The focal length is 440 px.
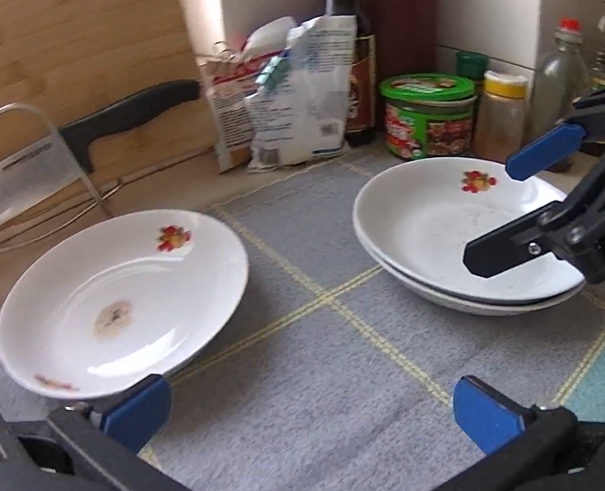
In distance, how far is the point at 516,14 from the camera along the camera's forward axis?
1.338 feet

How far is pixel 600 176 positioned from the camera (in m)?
0.141

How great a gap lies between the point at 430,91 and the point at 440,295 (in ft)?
0.858

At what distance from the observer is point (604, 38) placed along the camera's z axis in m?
0.401

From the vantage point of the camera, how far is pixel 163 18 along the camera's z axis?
36.0cm

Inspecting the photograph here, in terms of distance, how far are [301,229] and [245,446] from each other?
19.8 cm

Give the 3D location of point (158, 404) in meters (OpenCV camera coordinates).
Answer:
(-0.043, 0.047, 0.118)

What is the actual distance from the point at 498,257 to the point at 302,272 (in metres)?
0.165

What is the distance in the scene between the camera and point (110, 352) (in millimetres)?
256

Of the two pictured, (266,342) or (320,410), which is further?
(266,342)

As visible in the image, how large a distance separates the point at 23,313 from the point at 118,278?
81 millimetres

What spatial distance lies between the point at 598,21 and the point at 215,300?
55.1 cm

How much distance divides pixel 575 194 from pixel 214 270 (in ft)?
0.754

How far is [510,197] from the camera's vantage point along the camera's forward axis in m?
0.346

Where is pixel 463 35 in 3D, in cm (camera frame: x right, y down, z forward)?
(20.2, -27.2, 48.3)

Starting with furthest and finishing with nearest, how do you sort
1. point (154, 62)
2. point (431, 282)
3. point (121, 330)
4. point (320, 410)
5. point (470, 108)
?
1. point (470, 108)
2. point (154, 62)
3. point (121, 330)
4. point (431, 282)
5. point (320, 410)

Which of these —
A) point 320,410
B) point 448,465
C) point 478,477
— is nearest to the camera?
point 478,477

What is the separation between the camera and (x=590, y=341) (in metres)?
0.239

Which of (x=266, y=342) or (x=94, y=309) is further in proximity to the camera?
(x=94, y=309)

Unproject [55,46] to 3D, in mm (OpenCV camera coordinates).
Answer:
(-218, -179, 312)

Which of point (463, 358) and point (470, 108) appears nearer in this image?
point (463, 358)

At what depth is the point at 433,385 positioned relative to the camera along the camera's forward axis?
0.750 ft

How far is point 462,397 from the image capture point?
124 millimetres
